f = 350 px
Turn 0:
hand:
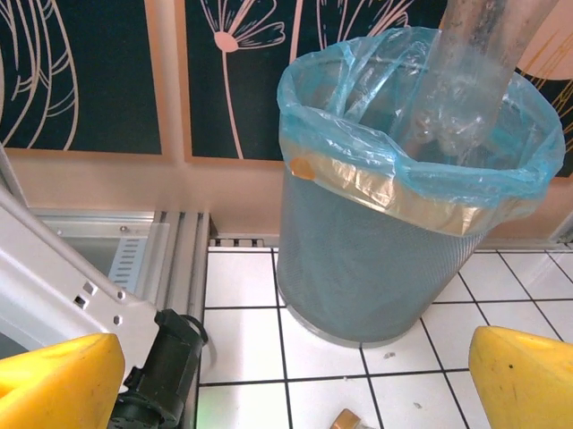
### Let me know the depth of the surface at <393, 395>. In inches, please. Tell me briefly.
Its depth is about 16.1 inches.

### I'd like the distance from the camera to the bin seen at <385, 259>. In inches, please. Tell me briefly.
That's 12.6 inches.

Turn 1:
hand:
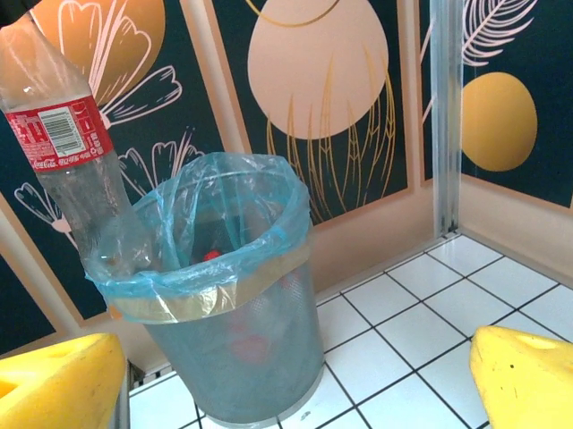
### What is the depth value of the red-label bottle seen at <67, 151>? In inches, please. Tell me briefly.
About 10.2 inches.

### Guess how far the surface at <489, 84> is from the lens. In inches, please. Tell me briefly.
It's roughly 23.9 inches from the lens.

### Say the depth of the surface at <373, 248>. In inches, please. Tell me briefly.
Its depth is about 30.4 inches.

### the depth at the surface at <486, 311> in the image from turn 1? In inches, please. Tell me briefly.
Maybe 22.0 inches.

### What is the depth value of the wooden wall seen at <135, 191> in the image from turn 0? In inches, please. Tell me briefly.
It's about 21.8 inches away.

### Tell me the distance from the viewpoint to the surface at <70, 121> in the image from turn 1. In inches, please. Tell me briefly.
About 10.0 inches.

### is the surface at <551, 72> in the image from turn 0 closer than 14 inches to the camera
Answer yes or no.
No.

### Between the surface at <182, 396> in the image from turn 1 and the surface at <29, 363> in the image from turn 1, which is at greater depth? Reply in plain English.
The surface at <182, 396> in the image from turn 1, I'd say.

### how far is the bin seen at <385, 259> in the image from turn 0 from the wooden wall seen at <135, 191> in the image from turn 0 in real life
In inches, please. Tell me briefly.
Straight line: 16.1 inches.

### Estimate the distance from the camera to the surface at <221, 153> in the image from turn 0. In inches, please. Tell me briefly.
Close to 20.7 inches.

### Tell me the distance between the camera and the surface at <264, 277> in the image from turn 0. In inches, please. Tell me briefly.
Roughly 20.3 inches from the viewpoint.

